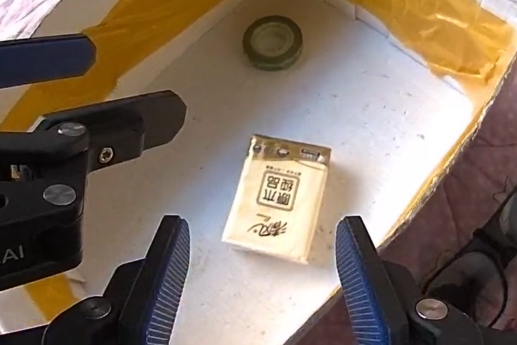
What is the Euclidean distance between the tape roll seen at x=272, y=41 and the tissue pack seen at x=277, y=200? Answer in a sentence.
That's roughly 136mm.
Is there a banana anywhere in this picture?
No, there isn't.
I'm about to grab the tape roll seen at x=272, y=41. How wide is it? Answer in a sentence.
It's about 48mm across.
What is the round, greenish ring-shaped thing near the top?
It looks like a roll of tape.
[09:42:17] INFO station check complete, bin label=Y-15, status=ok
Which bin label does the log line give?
Y-15
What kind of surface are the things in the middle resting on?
They are resting on a white surface that looks like the inside of a cardboard box, with brown tape along its edges.
